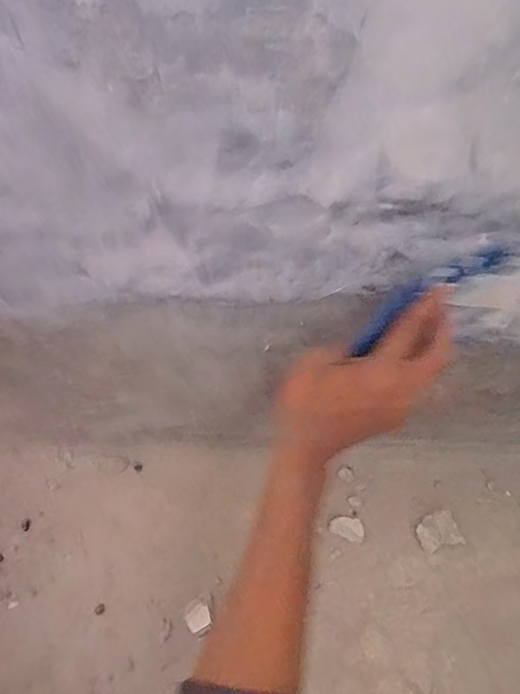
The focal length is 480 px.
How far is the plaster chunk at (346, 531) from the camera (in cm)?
53.2
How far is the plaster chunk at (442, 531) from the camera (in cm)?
51.6
